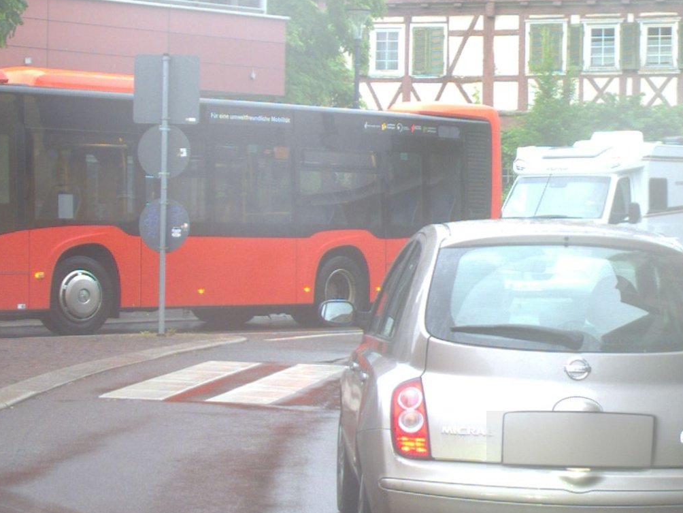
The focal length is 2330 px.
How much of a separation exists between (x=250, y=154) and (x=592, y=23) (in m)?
28.4

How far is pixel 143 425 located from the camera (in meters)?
16.3

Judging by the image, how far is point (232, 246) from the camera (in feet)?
93.9

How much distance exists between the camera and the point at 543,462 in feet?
28.5

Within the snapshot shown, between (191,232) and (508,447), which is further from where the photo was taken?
(191,232)

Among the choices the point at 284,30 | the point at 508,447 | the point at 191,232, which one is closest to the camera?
the point at 508,447

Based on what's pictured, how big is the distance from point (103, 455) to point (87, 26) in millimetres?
19860

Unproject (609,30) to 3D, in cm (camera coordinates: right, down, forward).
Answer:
(682, -571, 5925)

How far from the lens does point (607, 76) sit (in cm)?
5911

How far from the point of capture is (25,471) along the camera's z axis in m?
13.5

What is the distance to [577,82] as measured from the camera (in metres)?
55.6

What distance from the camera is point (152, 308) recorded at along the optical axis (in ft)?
90.6

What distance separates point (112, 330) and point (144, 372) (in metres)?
6.48

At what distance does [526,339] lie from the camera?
8.85 metres

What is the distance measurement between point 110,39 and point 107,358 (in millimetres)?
12697

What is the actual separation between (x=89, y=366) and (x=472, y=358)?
41.6 feet

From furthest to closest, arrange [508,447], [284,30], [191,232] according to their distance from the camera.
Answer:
[284,30] > [191,232] > [508,447]

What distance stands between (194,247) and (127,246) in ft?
5.94

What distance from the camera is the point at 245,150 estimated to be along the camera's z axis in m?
32.1

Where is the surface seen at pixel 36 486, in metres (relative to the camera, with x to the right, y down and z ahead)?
(-1.63, 1.22, 12.47)

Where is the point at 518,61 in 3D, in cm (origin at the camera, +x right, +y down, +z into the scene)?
(456, -498, 6012)

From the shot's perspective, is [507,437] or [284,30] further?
[284,30]
